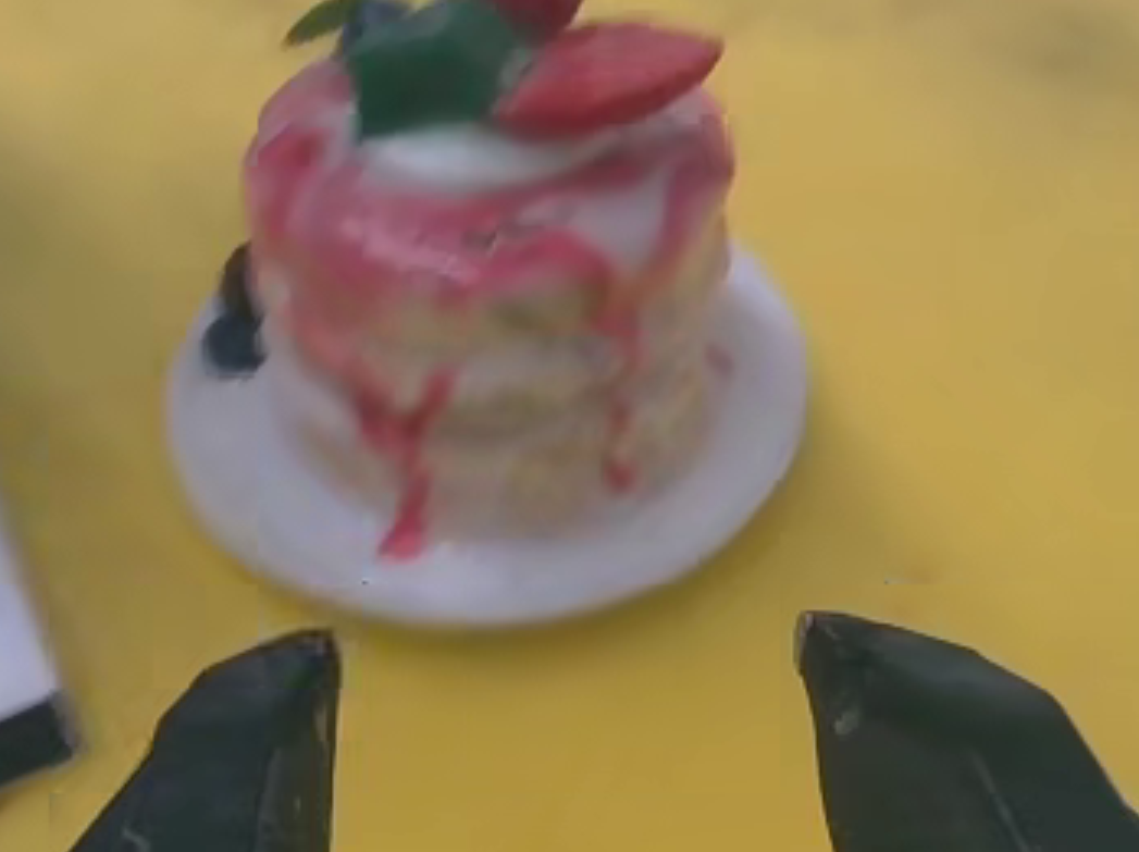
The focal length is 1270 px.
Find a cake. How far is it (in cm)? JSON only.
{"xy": [484, 190], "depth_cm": 18.4}
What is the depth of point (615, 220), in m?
0.185
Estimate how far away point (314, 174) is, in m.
0.191
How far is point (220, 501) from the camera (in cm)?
22.6
